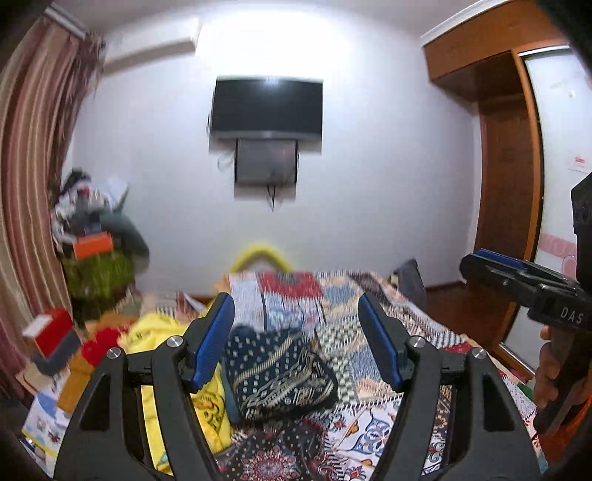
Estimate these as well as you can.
As for point x=169, y=298 and point x=386, y=61, the farther away is point x=386, y=61.
The distance separating point x=460, y=328 and point x=215, y=274 is roughly one hundred eighty-nine centimetres.
In camera coordinates, point x=367, y=241 has a depth of one hundred sixty-two centimetres.
The depth of point x=152, y=263 is one hundred thirty-six centimetres.
Measured from the camera, point x=116, y=173 is one hundred sixteen centimetres away.
The range from the camera to point x=460, y=328 is one hundred thirty centimetres.
